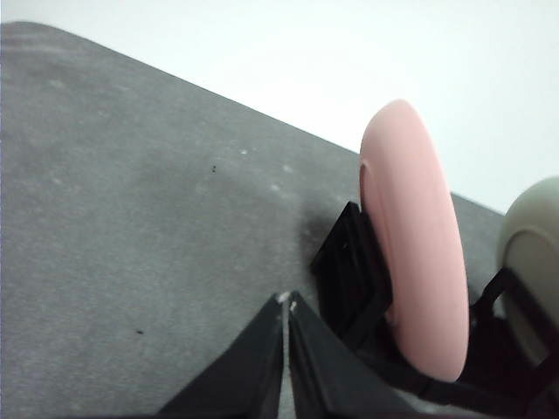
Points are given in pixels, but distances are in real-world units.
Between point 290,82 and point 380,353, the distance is 52 centimeters.
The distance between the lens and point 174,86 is 63 centimeters.
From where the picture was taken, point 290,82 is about 69 centimeters away.
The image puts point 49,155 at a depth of 36 centimeters.
